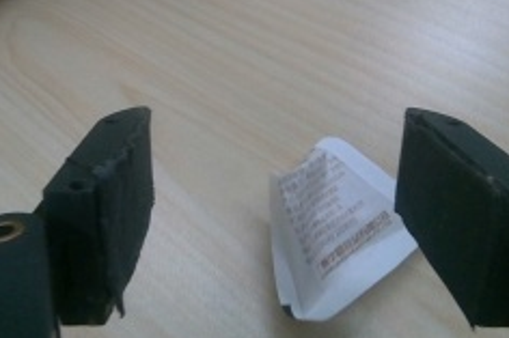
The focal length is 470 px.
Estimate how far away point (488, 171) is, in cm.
7.4
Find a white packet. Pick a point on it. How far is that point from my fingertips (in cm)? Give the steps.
Where the fingertips would meet: pixel (269, 134), depth ≈ 11.2 cm
White packet: pixel (331, 227), depth ≈ 13.9 cm
Ahead = object depth - fingertip depth = 13.9 - 11.2 = 2.7 cm
Right of the fingertips ≈ 2.1 cm
Down from the fingertips ≈ 2.9 cm
Straight-line distance = √(ahead² + right² + down²) = √(2.7² + 2.1² + 2.9²) = 4.5 cm
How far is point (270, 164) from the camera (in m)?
0.168
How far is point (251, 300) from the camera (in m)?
0.138
